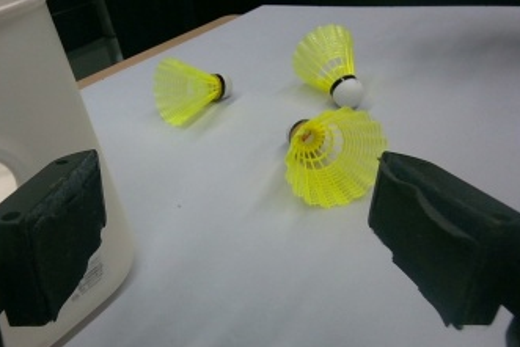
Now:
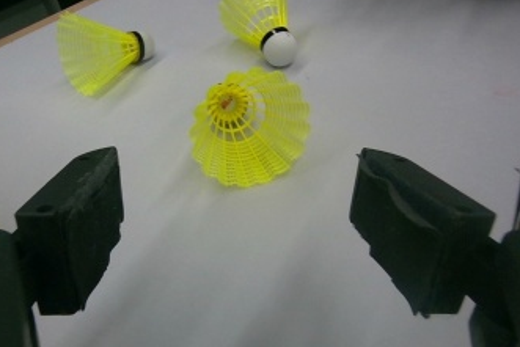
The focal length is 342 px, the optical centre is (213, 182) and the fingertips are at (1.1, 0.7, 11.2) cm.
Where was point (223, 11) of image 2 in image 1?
[297, 60]
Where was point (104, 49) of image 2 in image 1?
[191, 88]
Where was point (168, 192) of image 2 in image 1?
[256, 209]
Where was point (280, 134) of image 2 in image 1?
[357, 164]
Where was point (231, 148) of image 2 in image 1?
[312, 174]
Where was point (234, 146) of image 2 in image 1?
[314, 173]
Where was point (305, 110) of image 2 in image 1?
[382, 144]
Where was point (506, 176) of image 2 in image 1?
out of view
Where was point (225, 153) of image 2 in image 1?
[307, 178]
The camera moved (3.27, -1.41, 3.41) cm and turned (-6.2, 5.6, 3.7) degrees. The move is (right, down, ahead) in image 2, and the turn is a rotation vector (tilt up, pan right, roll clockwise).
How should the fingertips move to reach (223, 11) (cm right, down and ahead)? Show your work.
Same point in image 1: (297, 60)
Lens distortion: small
With the camera's turn undone = (297, 60) rotated by (6.2, -5.6, -3.7) degrees = (256, 15)
Parallax in x = 256 - 223 = 33 px
Pixels from centre = 256 - 213 = 43 px
Depth = (focal length · move right - pixels from centre · move ahead) / parallax = (342 · 3.27 - 43 · 3.41) / 33 = (1118.34 - 146.63) / 33 = 971.71 / 33 = 29.4 cm
Right of the camera ≈ 0.9 cm
Down from the camera ≈ -14.8 cm
From the fingertips = (right, down, depth) - fingertips = (0.9, -14.8, 29.4) - (1.1, 0.7, 11.2) = (-0.2, -15.5, 18.2) cm
Between the fingers? no
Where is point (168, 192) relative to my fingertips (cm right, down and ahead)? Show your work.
Same point in image 1: (256, 209)
Lens distortion: small
With the camera's turn undone = (256, 209) rotated by (6.2, -5.6, -3.7) degrees = (223, 170)
Parallax in x = 223 - 168 = 55 px
Pixels from centre = 223 - 213 = 10 px
Depth = (focal length · move right - pixels from centre · move ahead) / parallax = (342 · 3.27 - 10 · 3.41) / 55 = (1118.34 - 34.1) / 55 = 1084.24 / 55 = 19.7 cm
Right of the camera = (x - centre x) · depth / focal length = (168 - 213) · 19.7 / 342 = -2.6 cm
Down from the camera = (y - centre y) · depth / focal length = (192 - 182) · 19.7 / 342 = 0.6 cm
From the fingertips = (right, down, depth) - fingertips = (-2.6, 0.6, 19.7) - (1.1, 0.7, 11.2) = (-3.7, -0.1, 8.5) cm
Between the fingers? no
